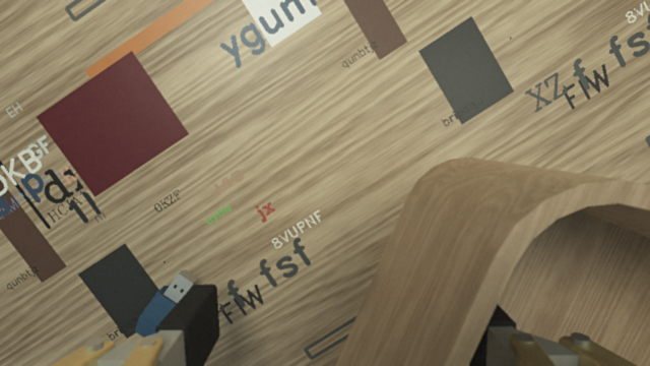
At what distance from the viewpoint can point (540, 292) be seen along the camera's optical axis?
17.9cm

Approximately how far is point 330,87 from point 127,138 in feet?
0.306

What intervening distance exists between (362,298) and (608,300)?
0.116m

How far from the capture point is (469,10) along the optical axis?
0.543 feet

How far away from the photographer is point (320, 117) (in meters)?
0.170

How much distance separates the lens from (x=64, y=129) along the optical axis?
0.556 ft

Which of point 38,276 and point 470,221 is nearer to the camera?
point 470,221

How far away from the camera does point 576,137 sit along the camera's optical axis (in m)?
0.173

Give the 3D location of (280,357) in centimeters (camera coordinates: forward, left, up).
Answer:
(18.4, 2.1, -8.4)

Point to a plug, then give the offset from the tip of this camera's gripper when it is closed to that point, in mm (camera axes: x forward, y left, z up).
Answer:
(164,303), offset (18, 75, -3)

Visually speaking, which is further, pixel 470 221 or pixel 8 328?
pixel 8 328

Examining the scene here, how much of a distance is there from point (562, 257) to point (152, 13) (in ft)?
0.700

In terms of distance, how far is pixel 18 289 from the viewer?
0.585ft

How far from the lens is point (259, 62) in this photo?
167 millimetres

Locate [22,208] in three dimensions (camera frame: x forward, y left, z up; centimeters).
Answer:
(17.4, 13.7, -1.2)

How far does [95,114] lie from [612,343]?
0.262 m

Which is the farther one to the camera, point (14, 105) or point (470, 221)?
point (14, 105)

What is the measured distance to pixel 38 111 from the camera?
0.552ft
